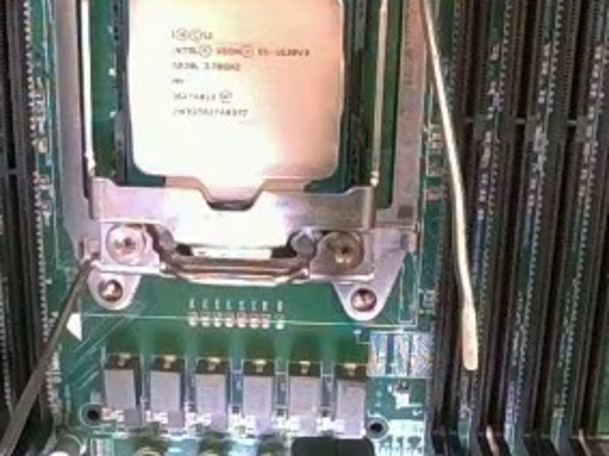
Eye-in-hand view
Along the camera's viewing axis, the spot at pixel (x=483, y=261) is 18.0 cm out.
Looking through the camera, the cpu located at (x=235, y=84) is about 16.6 cm away.
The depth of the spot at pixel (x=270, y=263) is 18.1 cm.
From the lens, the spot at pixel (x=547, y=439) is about 19.0 cm away.
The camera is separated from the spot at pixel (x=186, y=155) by 17.1 cm.
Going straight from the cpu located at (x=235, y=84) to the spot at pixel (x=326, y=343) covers 6.1 cm.
